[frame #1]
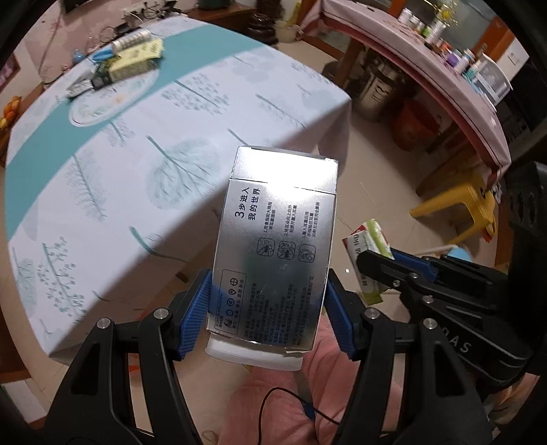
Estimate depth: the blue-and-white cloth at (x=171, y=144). 243 mm
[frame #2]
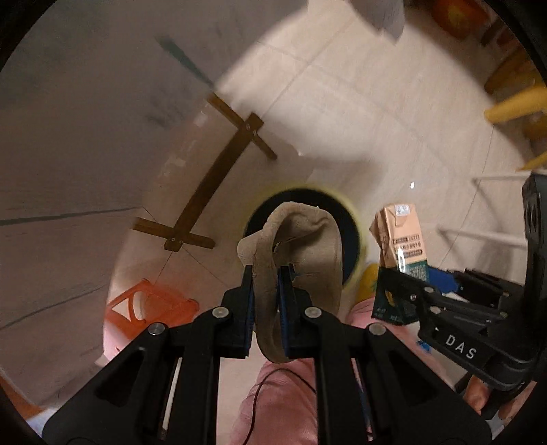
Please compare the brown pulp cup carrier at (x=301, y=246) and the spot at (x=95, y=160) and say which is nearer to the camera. the spot at (x=95, y=160)
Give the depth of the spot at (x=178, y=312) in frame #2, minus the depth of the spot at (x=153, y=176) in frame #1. 426 mm
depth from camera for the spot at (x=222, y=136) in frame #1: 257 mm
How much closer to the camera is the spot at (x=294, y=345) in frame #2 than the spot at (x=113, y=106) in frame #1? 196 mm
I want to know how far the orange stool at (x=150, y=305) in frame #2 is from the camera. 767 mm
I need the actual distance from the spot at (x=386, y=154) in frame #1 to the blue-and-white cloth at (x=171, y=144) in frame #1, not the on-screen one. 1436 mm
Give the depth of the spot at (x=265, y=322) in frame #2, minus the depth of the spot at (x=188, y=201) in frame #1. -122 mm
